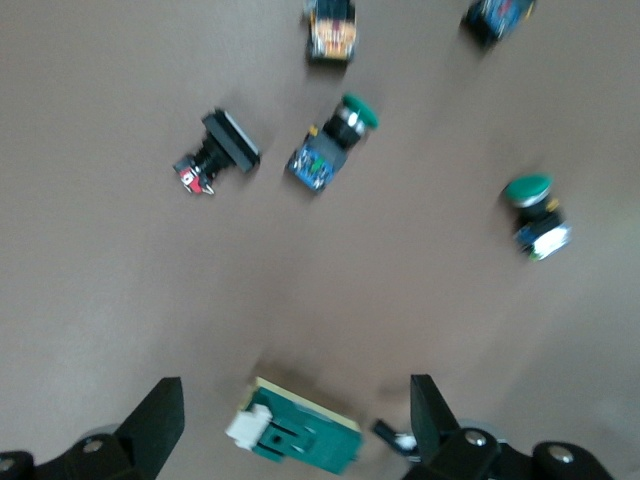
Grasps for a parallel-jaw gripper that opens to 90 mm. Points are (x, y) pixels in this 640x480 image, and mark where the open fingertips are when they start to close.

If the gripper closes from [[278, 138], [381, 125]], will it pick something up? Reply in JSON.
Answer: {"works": true}

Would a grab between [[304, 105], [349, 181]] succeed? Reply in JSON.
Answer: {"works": true}

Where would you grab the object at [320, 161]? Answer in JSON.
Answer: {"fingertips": [[299, 118], [350, 166]]}

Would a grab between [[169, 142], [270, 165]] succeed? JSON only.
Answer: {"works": true}

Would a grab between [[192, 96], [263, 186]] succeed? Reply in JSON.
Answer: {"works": true}

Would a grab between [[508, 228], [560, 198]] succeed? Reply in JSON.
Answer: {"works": true}

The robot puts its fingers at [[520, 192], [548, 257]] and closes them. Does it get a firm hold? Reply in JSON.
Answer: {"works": false, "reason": "finger_hits_object"}

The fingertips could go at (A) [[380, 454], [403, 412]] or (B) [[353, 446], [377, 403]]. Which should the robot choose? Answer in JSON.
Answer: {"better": "A", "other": "slips"}

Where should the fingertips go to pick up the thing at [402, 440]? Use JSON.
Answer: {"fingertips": [[381, 448], [409, 420]]}

